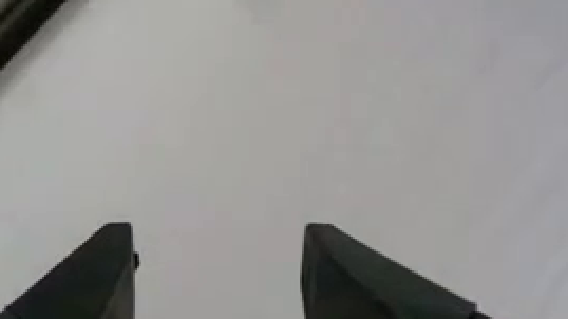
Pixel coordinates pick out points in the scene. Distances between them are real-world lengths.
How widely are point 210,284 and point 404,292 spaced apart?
0.216m

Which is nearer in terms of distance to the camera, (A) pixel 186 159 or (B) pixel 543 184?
(B) pixel 543 184

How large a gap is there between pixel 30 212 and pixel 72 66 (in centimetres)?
9.2

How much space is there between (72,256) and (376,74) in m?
0.259

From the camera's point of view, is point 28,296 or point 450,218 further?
point 450,218

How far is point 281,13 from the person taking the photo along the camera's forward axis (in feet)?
1.193

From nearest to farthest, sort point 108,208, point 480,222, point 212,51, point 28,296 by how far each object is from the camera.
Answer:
point 28,296, point 480,222, point 108,208, point 212,51

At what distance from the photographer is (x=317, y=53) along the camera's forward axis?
0.346 m

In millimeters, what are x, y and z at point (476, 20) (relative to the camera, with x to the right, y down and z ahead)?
(88, -66, 339)

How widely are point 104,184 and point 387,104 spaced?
0.457 ft

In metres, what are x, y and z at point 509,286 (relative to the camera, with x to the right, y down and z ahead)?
(0.082, 0.047, 0.273)

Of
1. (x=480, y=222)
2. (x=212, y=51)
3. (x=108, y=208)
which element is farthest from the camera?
(x=212, y=51)

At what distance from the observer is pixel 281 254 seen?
29.4cm

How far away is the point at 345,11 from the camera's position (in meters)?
0.356

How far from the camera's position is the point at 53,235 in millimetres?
319

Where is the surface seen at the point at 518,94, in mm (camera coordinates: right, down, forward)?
(99, -28, 314)

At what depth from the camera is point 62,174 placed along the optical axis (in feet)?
1.105

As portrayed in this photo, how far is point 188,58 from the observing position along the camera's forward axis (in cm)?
36.0

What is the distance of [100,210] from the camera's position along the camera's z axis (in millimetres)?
321

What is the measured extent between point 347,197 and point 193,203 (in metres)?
0.069

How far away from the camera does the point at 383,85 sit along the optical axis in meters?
0.329

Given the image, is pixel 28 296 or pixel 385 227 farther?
pixel 385 227
